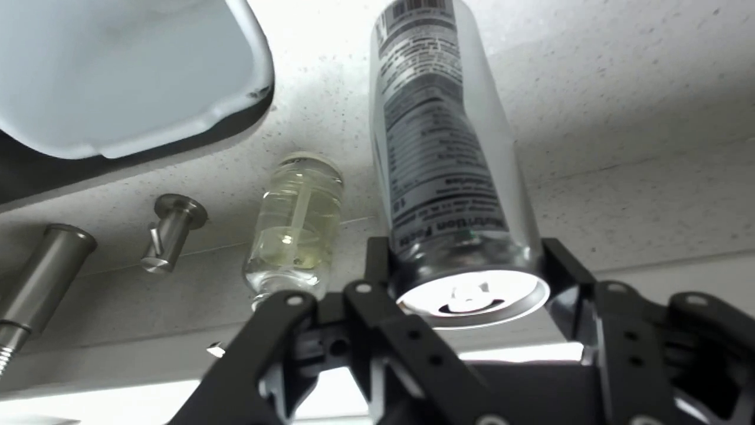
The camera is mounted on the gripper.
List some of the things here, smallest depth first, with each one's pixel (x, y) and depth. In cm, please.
1. clear soap bottle: [298, 222], 36.0 cm
2. white plastic tub: [79, 78], 49.2 cm

